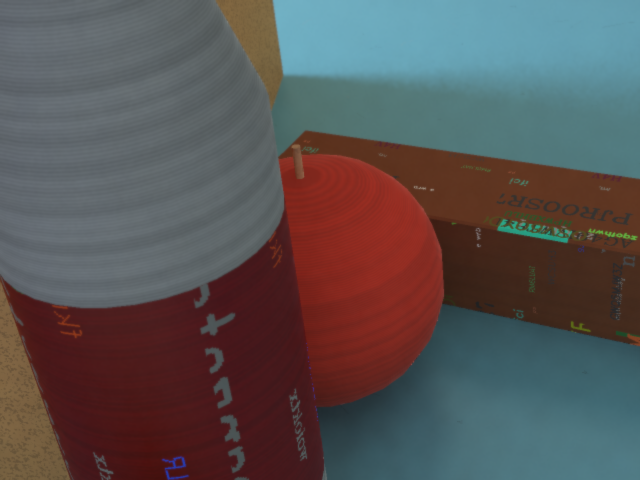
Prompt: Give me the range from the camera to pixel (111, 373). A rough figure will do. Don't use digits.
Response: eight inches

Prompt: Do you think pixel (90, 453) or pixel (307, 259) is closer to the camera?
Response: pixel (90, 453)

Prompt: Depth reading at pixel (166, 145)? A rough figure will do. Don't use digits.
Response: seven inches

